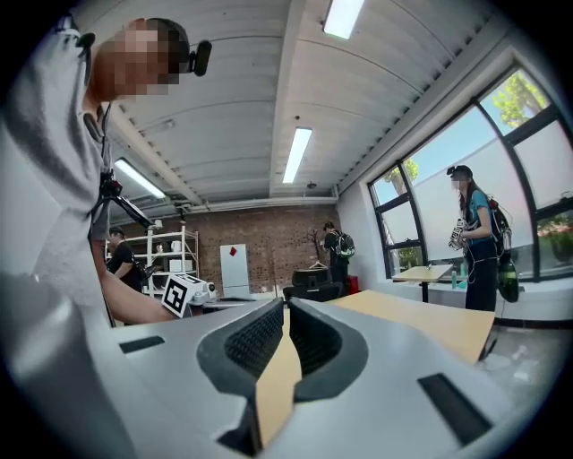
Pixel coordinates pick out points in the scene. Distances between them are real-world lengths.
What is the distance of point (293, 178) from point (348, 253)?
1.671m

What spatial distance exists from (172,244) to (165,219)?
1.240 meters

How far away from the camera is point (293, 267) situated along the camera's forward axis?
3.343 metres

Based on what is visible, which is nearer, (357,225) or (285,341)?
(285,341)

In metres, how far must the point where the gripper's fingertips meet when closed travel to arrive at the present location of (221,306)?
0.169

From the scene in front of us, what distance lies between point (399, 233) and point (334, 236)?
135.9 cm

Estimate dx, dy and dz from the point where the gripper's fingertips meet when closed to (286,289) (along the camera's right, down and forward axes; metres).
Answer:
(0.006, 0.438, 1.014)

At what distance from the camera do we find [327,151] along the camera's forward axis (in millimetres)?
2186

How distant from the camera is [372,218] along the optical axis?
2.645m

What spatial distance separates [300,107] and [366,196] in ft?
7.529

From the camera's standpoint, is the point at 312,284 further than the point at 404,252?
No

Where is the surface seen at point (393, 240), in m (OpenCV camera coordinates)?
(2.228, 0.169, 2.374)

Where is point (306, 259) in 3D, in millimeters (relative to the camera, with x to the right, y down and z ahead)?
(528, 699, 3429)

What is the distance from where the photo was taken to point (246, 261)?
2.648 m

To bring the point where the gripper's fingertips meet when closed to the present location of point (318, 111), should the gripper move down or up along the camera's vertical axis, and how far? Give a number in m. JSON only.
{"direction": "up", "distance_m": 1.620}

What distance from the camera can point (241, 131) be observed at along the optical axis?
158.1cm

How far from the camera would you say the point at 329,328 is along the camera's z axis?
0.228ft

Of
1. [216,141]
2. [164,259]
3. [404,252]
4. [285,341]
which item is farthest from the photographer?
[164,259]

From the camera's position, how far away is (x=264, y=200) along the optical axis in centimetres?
312.4

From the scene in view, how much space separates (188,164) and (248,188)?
1.472 metres

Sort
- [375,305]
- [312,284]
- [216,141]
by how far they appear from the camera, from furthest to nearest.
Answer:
[216,141] > [312,284] > [375,305]

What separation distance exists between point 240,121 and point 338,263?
9.048 ft

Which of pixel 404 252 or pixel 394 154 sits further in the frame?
pixel 404 252

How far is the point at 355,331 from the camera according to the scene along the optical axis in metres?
0.066

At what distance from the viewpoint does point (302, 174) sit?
2.863 meters

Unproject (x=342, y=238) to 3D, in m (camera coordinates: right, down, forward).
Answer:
(1.014, 0.115, 2.329)

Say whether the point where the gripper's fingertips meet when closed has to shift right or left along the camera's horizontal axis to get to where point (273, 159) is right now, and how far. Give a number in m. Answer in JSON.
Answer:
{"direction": "left", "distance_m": 0.196}
